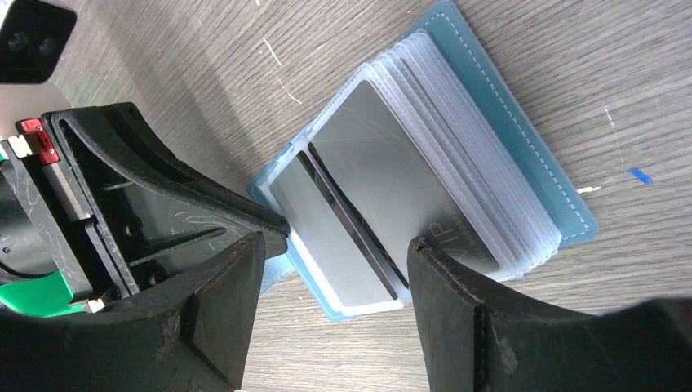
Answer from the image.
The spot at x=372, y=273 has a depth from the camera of 17.4 centimeters.
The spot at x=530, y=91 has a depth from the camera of 12.8 centimeters.
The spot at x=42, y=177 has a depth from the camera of 15.6 centimeters.
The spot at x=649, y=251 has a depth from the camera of 12.6 centimeters.
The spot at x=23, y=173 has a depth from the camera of 14.9 centimeters.
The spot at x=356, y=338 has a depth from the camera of 22.9 centimeters.
